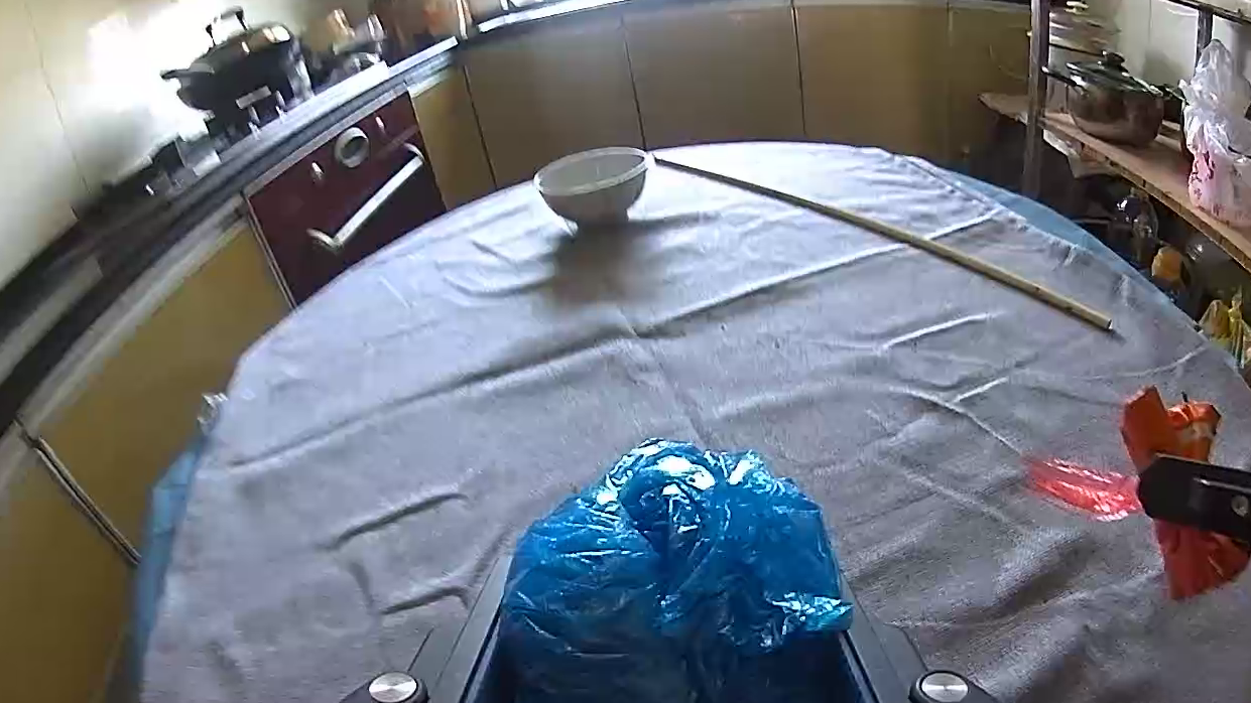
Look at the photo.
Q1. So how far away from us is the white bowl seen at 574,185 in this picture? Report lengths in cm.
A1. 61.7

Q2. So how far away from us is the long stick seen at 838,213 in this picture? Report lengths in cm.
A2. 55.5

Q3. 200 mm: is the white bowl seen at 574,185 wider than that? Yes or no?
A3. No.

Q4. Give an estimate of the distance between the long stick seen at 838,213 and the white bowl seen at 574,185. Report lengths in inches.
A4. 10.7

